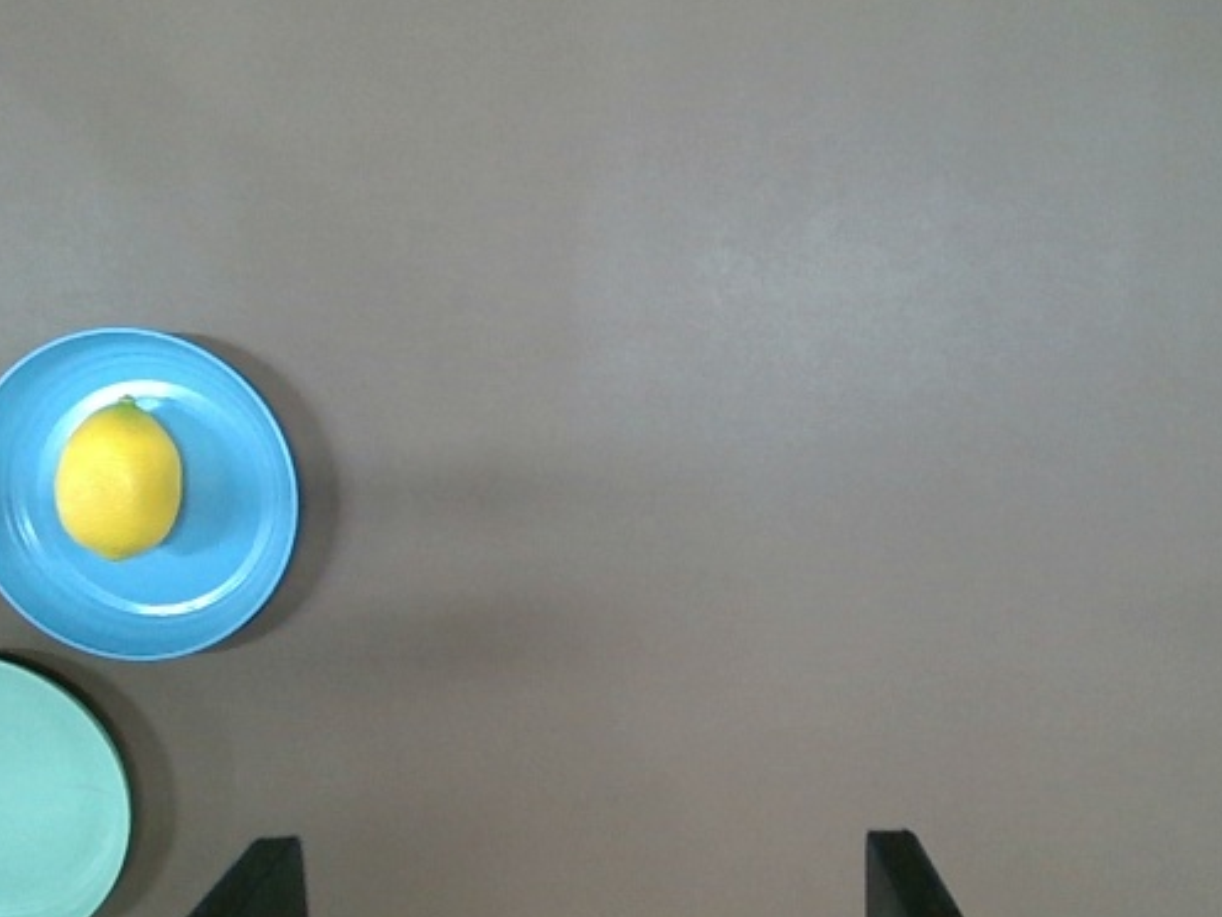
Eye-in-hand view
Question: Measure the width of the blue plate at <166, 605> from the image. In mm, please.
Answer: ~195 millimetres

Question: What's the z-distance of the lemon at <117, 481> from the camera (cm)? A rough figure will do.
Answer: ~51 centimetres

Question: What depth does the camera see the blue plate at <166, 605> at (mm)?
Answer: ~577 millimetres

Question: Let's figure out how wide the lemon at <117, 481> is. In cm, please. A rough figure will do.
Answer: ~7 centimetres

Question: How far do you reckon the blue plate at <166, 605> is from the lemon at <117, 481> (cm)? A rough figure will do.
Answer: ~10 centimetres

